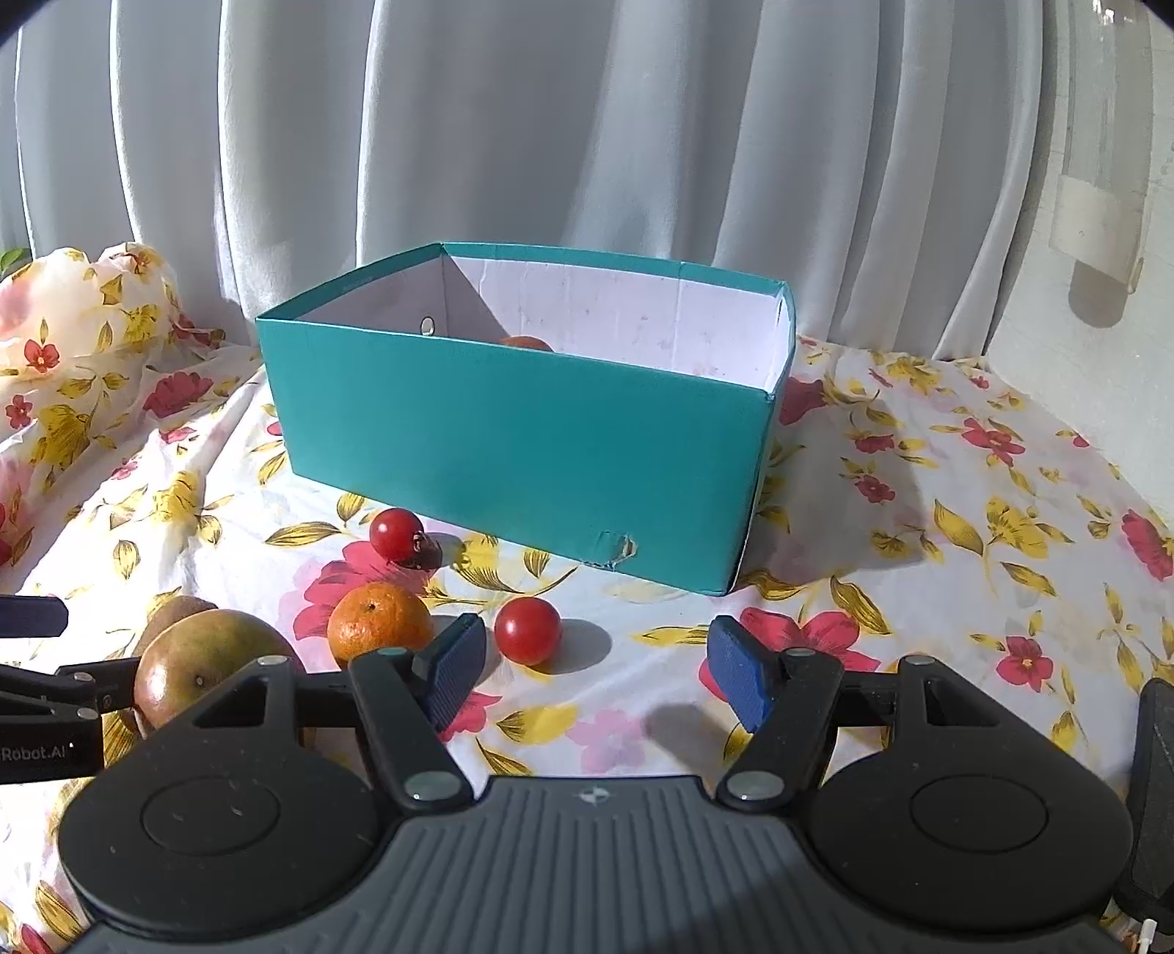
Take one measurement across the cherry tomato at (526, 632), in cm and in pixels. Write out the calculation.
True span: about 2.8 cm
Edges: (524, 665), (529, 596)
Apparent span = sqrt((529 - 524)^2 + (665 - 596)^2) = 69 px
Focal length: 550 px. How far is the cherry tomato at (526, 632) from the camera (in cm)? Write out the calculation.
Depth = focal length * true span / apparent span = 550 * 2.8 / 69 = 22.3 cm
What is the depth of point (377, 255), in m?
0.457
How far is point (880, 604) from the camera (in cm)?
25.3
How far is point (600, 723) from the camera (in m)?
0.200
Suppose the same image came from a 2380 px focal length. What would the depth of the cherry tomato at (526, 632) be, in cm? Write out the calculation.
Depth = focal length * true span / apparent span = 2380 * 2.8 / 69 = 96.6 cm
